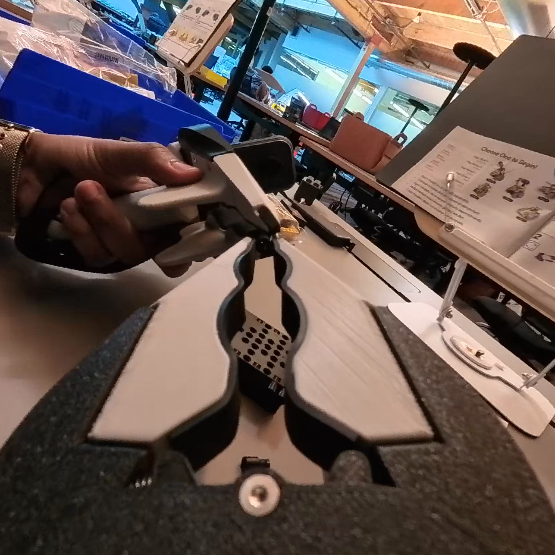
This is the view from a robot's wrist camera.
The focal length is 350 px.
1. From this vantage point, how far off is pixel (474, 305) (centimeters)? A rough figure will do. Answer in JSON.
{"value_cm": 215}
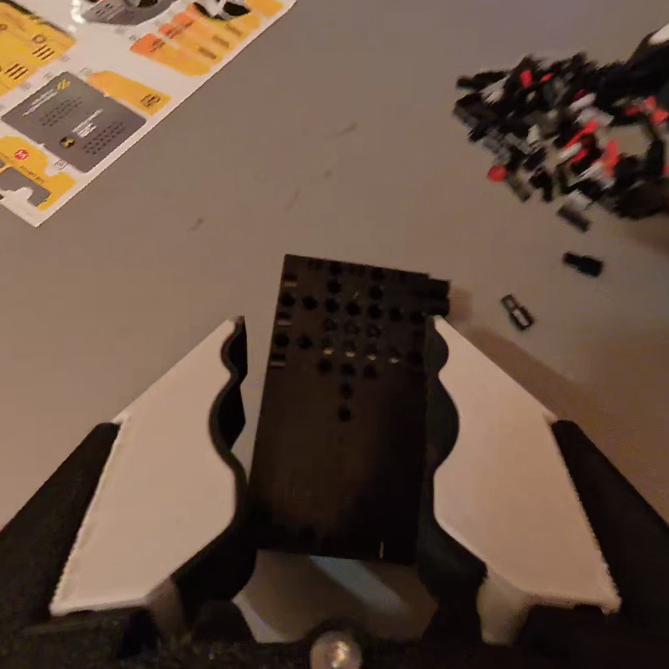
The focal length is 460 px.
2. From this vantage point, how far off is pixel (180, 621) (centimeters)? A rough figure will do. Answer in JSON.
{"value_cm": 6}
